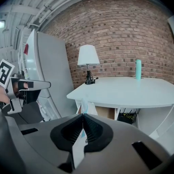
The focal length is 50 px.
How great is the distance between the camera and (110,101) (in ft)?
0.743

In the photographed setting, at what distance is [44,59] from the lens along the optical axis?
425 mm

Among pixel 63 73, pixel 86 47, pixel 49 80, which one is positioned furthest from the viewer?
pixel 63 73

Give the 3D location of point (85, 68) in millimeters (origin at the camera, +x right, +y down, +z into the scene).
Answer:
(-18, -294, 804)

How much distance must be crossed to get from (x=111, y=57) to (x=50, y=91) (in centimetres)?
88.7

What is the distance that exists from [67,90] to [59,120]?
0.768 metres

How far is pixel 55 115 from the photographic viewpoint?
1.842 ft

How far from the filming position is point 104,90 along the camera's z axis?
1.148ft

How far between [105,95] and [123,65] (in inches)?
23.83

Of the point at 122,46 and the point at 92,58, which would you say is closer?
the point at 92,58

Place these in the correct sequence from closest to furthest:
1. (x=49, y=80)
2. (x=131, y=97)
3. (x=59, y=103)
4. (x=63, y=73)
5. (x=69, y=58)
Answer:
(x=131, y=97) → (x=49, y=80) → (x=59, y=103) → (x=63, y=73) → (x=69, y=58)

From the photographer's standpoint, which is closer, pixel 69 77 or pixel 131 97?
pixel 131 97

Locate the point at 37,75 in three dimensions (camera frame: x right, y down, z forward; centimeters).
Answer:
(-49.8, -12.3, 38.7)

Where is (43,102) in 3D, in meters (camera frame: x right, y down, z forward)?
(-0.605, 0.209, 0.561)

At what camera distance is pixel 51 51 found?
19.12 inches

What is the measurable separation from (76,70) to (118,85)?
2.315 feet

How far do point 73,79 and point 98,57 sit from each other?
1.940 feet

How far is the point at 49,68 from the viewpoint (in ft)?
1.635

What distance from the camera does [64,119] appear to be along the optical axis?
71 millimetres

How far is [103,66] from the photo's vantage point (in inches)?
27.49

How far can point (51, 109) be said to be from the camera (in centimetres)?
52.9

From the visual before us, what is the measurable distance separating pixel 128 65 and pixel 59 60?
956 millimetres

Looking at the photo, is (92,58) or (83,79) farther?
(83,79)
